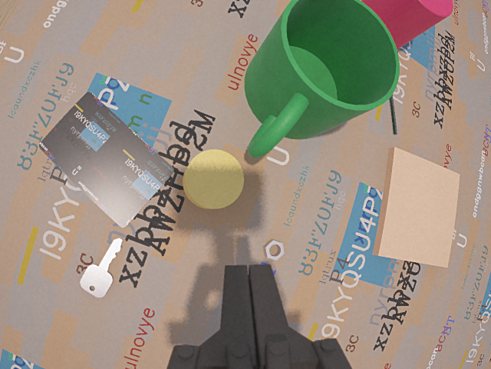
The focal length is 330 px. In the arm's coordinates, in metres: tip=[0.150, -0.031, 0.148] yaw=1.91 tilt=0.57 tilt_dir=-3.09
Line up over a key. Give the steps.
Key: at (100, 273)
Spot straight below the gripper: (209, 249)
Error right in the image ~ -0.074 m
Error up in the image ~ -0.015 m
Image right, in the arm's axes = (cos(yaw), sin(yaw)) = (cos(1.91), sin(1.91)) = (-0.333, 0.943)
Image up, in the arm's axes = (-sin(yaw), cos(yaw)) = (-0.943, -0.333)
Move = error right * image right + error up * image up = -0.074 * (-0.333, 0.943) + (-0.015) * (-0.943, -0.333) = (0.039, -0.065) m
Target = tip + move = (0.150, -0.031) + (0.039, -0.065) = (0.189, -0.096) m
Distance to move = sqrt(0.039**2 + (-0.065)**2) = 0.076 m
Lined up before moving (within 0.02 m)? 0.076 >= 0.02, so no
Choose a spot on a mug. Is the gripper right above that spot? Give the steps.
Mug: at (330, 60)
Spot straight below the gripper: (209, 249)
Error right in the image ~ 0.096 m
Error up in the image ~ 0.143 m
Image right, in the arm's axes = (cos(yaw), sin(yaw)) = (cos(1.91), sin(1.91)) = (-0.333, 0.943)
Image up, in the arm's axes = (-sin(yaw), cos(yaw)) = (-0.943, -0.333)
Move = error right * image right + error up * image up = 0.096 * (-0.333, 0.943) + 0.143 * (-0.943, -0.333) = (-0.167, 0.043) m
Target = tip + move = (0.150, -0.031) + (-0.167, 0.043) = (-0.017, 0.012) m
Distance to move = sqrt((-0.167)**2 + 0.043**2) = 0.172 m
Lined up (within 0.02 m)? 0.172 >= 0.02, so no
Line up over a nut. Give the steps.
Nut: at (278, 252)
Spot straight below the gripper: (209, 249)
Error right in the image ~ 0.050 m
Error up in the image ~ -0.004 m
Image right, in the arm's axes = (cos(yaw), sin(yaw)) = (cos(1.91), sin(1.91)) = (-0.333, 0.943)
Image up, in the arm's axes = (-sin(yaw), cos(yaw)) = (-0.943, -0.333)
Move = error right * image right + error up * image up = 0.050 * (-0.333, 0.943) + (-0.004) * (-0.943, -0.333) = (-0.013, 0.048) m
Target = tip + move = (0.150, -0.031) + (-0.013, 0.048) = (0.137, 0.017) m
Distance to move = sqrt((-0.013)**2 + 0.048**2) = 0.050 m
Lined up before moving (within 0.02 m)? 0.050 >= 0.02, so no
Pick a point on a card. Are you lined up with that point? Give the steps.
Card: at (106, 159)
Spot straight below the gripper: (209, 249)
Error right in the image ~ -0.070 m
Error up in the image ~ 0.062 m
Image right, in the arm's axes = (cos(yaw), sin(yaw)) = (cos(1.91), sin(1.91)) = (-0.333, 0.943)
Image up, in the arm's axes = (-sin(yaw), cos(yaw)) = (-0.943, -0.333)
Move = error right * image right + error up * image up = -0.070 * (-0.333, 0.943) + 0.062 * (-0.943, -0.333) = (-0.035, -0.087) m
Target = tip + move = (0.150, -0.031) + (-0.035, -0.087) = (0.115, -0.118) m
Distance to move = sqrt((-0.035)**2 + (-0.087)**2) = 0.094 m
Lined up (within 0.02 m)? 0.094 >= 0.02, so no
